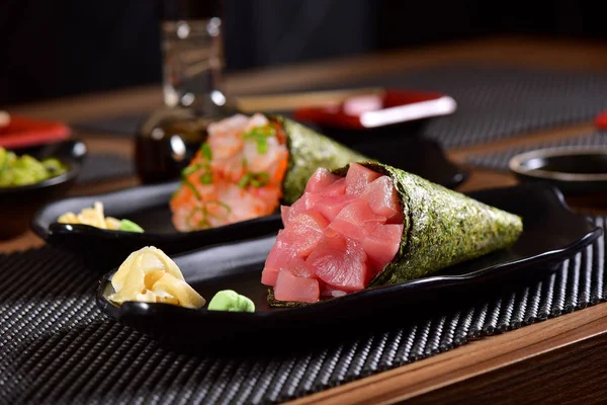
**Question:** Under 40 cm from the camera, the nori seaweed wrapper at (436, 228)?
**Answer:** no

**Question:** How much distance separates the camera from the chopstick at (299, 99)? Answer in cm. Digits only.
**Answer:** 120.2

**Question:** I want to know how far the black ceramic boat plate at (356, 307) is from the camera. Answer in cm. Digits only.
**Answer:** 57.7

